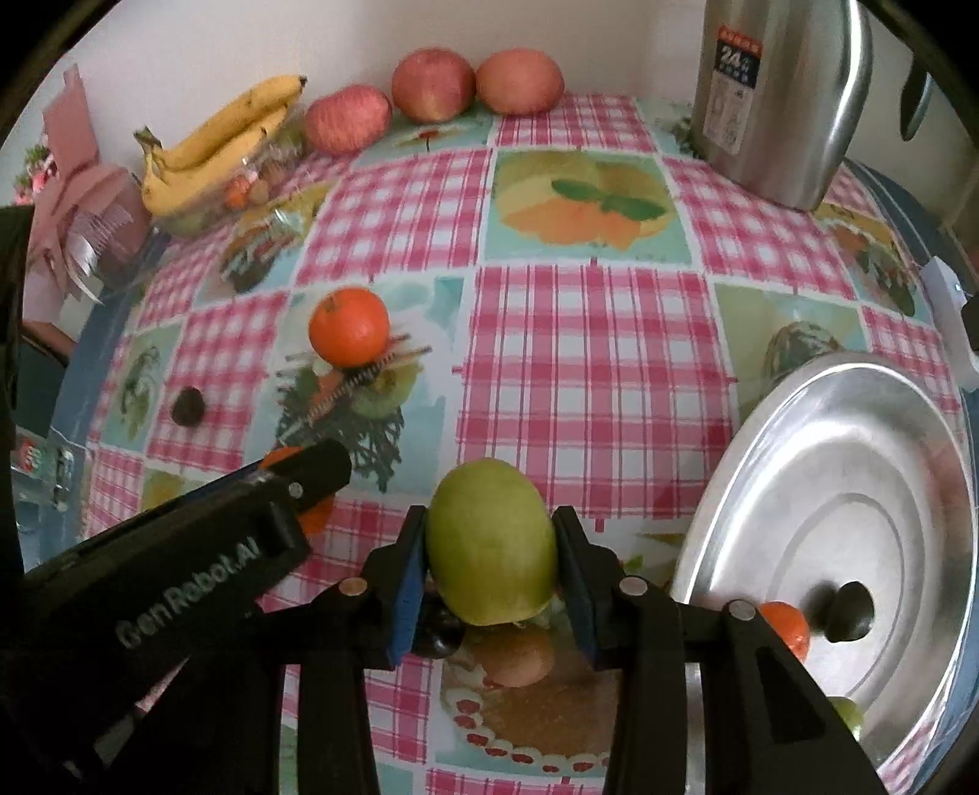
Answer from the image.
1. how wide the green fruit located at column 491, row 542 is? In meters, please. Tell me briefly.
Something like 0.037 m.
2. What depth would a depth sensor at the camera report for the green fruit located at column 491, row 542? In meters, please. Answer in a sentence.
It's roughly 0.095 m from the lens.
